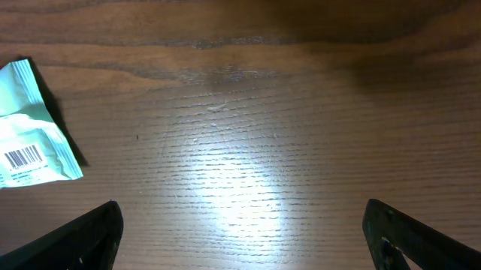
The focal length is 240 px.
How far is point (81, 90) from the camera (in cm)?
16.4
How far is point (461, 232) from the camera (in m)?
0.166
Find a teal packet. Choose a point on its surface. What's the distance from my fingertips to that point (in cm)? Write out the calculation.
Where the fingertips would meet: pixel (237, 223), depth ≈ 9.5 cm
Teal packet: pixel (37, 158), depth ≈ 16.8 cm
Forward = object depth − fingertip depth = 16.8 − 9.5 = 7.3 cm
Right of the fingertips ≈ -13.9 cm
Down from the fingertips ≈ -1.8 cm
Total distance = √(forward² + right² + down²) = √(7.3² + (-13.9)² + (-1.8)²) = 15.8 cm
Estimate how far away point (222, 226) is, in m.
0.187
